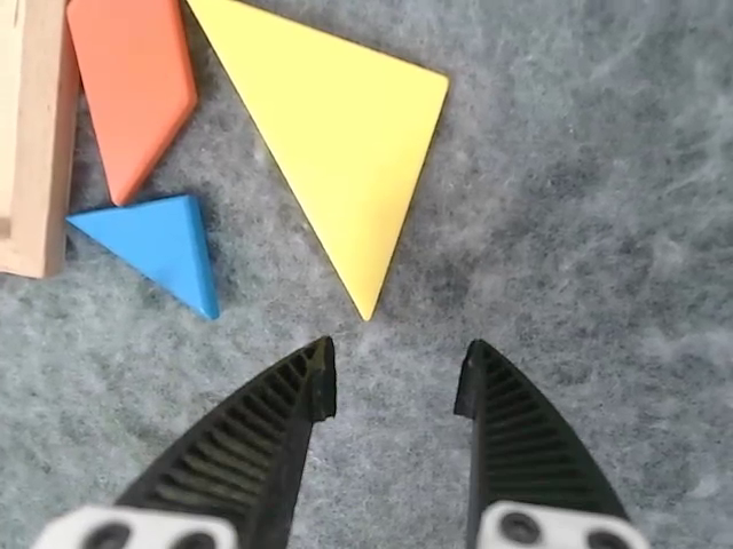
Question: In this picture, how far from the camera is pixel (36,119) in mm? No need to be exact.
Answer: 137 millimetres.

Question: How far does pixel (422,25) lie from the point of view of this shot in mm? No need to be exact.
Answer: 140 millimetres.

Question: What's the straight distance from pixel (162,291) over to pixel (422,25) in mm? No need to be exact.
Answer: 106 millimetres.

Question: If I'm looking through this camera, how far away is pixel (61,458) in mm? No need to be exact.
Answer: 169 millimetres.

Question: If you measured from the camera, how much farther would pixel (162,291) be than pixel (495,477) in mm? No need to be exact.
Answer: 69 millimetres.

Question: Let me know the depth of pixel (132,109). I need it in mm. No need to be exact.
Answer: 137 millimetres.

Question: depth of pixel (348,153)
I need it in mm. No need to be exact.
Answer: 143 millimetres.

